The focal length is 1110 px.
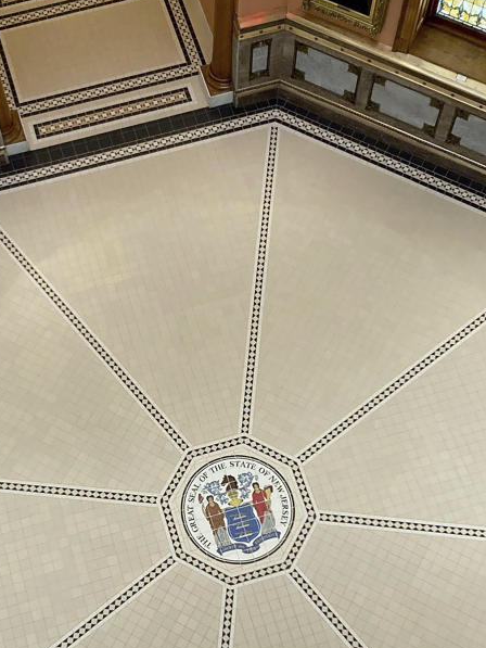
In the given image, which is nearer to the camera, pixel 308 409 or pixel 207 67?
pixel 308 409

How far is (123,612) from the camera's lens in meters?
8.93

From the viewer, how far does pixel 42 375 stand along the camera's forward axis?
10.1m

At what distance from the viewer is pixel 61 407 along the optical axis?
994 centimetres

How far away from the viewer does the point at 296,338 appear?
1041 cm

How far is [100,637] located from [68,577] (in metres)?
0.58

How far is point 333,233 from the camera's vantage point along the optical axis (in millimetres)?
11099

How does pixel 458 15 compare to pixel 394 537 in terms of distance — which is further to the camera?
pixel 458 15

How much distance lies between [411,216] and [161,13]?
3778 mm

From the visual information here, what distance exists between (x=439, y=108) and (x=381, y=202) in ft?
3.48

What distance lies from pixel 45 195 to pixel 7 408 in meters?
2.51

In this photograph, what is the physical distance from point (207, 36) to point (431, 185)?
302cm

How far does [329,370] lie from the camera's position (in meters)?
10.2

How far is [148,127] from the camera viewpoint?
38.9 feet

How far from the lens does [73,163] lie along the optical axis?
457 inches

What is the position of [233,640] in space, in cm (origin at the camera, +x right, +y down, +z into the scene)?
(-7, 255, 881)

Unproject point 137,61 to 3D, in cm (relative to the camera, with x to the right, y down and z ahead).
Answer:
(-115, -282, 1229)

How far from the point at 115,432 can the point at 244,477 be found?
48.1 inches

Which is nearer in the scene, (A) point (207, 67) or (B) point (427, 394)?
(B) point (427, 394)

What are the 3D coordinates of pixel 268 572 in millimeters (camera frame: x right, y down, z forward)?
(214, 2069, 9156)

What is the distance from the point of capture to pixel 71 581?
9.06 m
